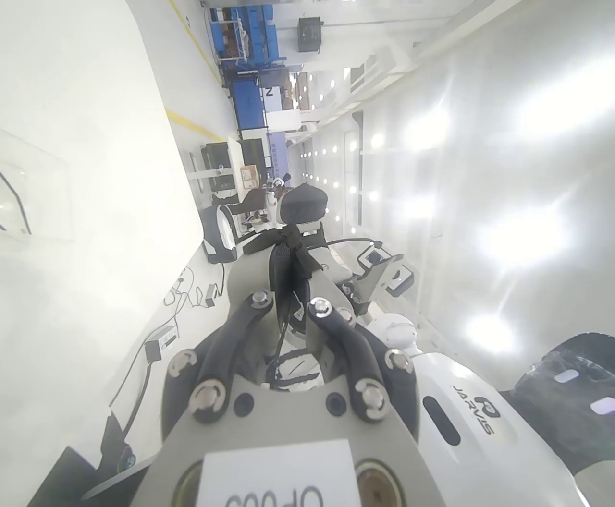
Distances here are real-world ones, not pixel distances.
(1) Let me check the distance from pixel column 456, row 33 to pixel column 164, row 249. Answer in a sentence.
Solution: I'd say 5.25 m.
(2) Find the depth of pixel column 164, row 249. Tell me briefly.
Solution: Depth: 0.48 m.
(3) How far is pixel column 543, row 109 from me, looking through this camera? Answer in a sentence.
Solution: The camera is 2.61 m from pixel column 543, row 109.
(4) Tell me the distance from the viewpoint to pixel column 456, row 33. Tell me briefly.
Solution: 3.34 m.
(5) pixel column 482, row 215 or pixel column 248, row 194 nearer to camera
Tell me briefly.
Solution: Closer: pixel column 248, row 194
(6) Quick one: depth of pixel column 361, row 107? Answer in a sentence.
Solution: The depth is 5.79 m.
